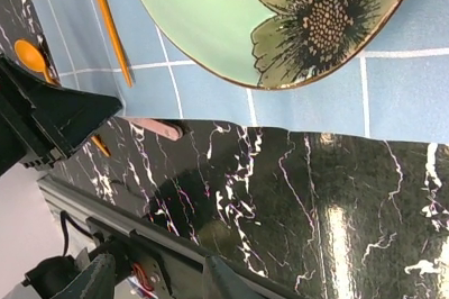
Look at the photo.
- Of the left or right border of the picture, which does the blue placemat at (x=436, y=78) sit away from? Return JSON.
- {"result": "left"}
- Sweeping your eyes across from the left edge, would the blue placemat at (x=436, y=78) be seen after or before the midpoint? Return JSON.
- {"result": "after"}
